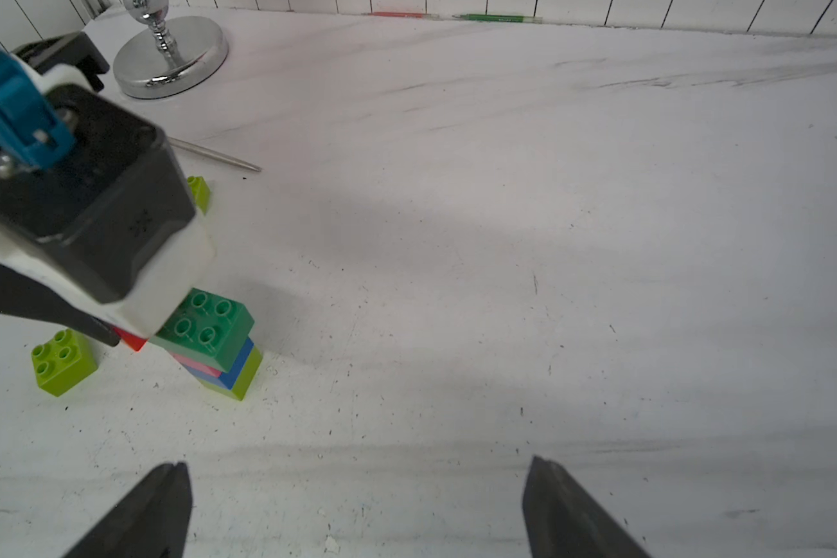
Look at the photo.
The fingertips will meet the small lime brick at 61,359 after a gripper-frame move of 8.1 inches to the left, 4.5 inches down and 6.7 inches forward.
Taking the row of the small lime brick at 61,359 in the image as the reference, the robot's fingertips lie below it.
